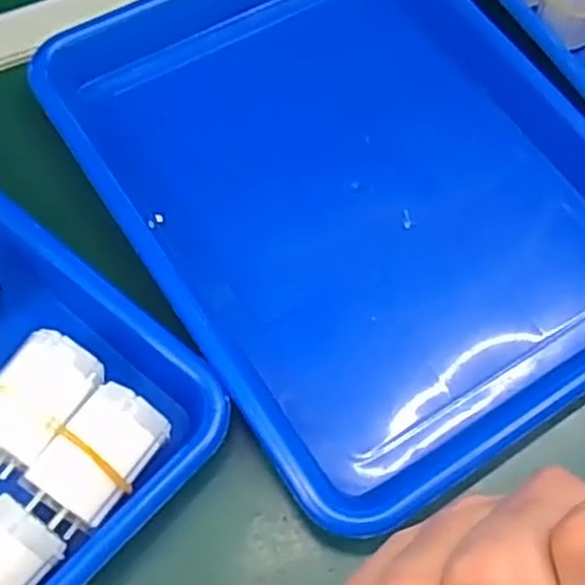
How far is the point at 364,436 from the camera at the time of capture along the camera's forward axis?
0.369 metres

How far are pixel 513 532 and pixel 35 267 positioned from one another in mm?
314

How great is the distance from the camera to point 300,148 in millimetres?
450

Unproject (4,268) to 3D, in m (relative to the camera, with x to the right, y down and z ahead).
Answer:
(-0.148, -0.011, 0.404)

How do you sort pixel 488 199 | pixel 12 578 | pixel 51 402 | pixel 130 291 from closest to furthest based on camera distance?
pixel 12 578
pixel 51 402
pixel 130 291
pixel 488 199

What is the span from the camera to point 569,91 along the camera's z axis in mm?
431

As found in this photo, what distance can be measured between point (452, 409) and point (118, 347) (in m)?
0.169

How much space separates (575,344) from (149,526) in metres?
0.228

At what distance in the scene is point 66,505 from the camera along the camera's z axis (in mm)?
323

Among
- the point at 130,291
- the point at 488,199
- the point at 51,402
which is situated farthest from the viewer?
the point at 488,199

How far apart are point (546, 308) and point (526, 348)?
2.7 cm

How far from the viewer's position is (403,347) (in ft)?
1.287

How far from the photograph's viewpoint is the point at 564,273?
0.400 metres

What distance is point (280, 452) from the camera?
339 millimetres

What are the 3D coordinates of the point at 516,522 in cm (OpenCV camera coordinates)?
(4.4, 4.5, 14.3)

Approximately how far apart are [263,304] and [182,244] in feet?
0.188

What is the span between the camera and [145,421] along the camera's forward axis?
33.5 cm

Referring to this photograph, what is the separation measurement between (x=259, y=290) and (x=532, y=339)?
5.75 inches

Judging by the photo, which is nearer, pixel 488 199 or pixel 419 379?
pixel 419 379

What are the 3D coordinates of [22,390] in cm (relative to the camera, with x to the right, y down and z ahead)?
(-11.8, 4.3, 34.0)

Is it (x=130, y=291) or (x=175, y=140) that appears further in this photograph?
(x=175, y=140)

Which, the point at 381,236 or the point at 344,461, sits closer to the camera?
the point at 344,461

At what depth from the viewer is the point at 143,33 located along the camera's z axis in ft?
1.528
